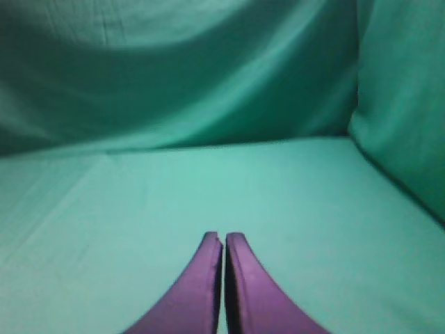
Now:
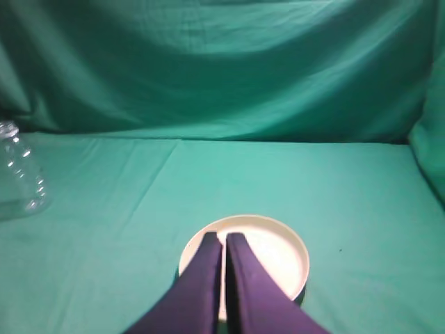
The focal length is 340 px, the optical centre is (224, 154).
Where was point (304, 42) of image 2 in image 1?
[231, 30]
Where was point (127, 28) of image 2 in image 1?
[32, 24]
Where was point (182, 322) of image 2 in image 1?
on the gripper
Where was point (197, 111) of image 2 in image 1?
[121, 118]
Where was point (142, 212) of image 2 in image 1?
[42, 226]
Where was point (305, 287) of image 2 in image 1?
hidden
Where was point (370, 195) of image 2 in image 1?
[316, 178]
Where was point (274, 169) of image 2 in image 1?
[211, 167]
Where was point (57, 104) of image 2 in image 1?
out of view
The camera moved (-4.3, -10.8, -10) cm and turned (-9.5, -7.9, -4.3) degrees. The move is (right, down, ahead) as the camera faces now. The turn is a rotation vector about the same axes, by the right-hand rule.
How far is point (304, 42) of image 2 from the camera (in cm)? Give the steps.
Same point in image 1: (231, 30)
Lens distortion: small
Corrected for the turn = (231, 30) rotated by (9.5, 7.9, 4.3) degrees = (293, -38)
Shift in y = -38 - 42 = -80 px
Pixels from centre = -38 - 154 = -192 px
Depth = (focal length · move down - pixels from centre · move ahead) / shift = (340 · (-10.8) - (-192) · (-10)) / (-80) = (-3672 - 1920) / (-80) = -5592 / (-80) = 69.9 cm
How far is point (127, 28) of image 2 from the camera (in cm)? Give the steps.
Same point in image 1: (32, 24)
Lens distortion: small
Corrected for the turn = (32, 24) rotated by (9.5, 7.9, 4.3) degrees = (89, -47)
Shift in y = -47 - 28 = -75 px
Pixels from centre = -47 - 154 = -201 px
Depth = (focal length · move down - pixels from centre · move ahead) / shift = (340 · (-10.8) - (-201) · (-10)) / (-75) = (-3672 - 2010) / (-75) = -5682 / (-75) = 75.8 cm
